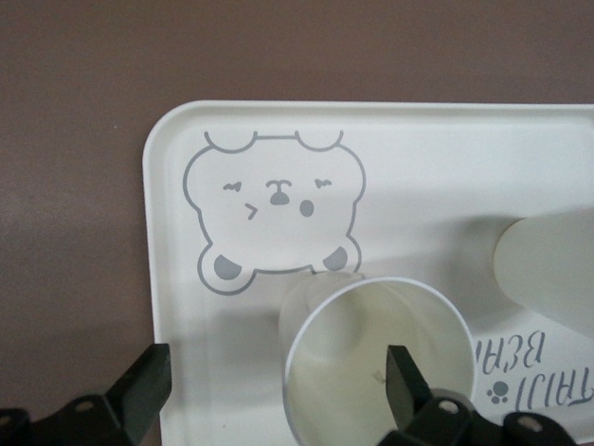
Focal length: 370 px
> If I'm looking through this camera, how far away is the surface at <408, 338>? I need it in mm. Just the number.
192
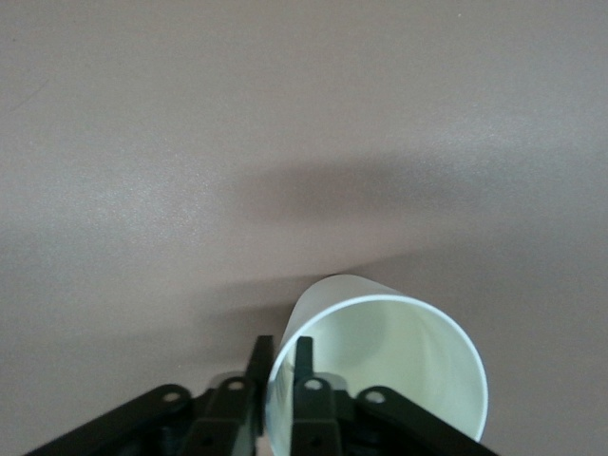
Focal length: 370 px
> If I'm looking through this camera, how far away is the surface at <357, 18>? I need it in mm. Just the number.
192
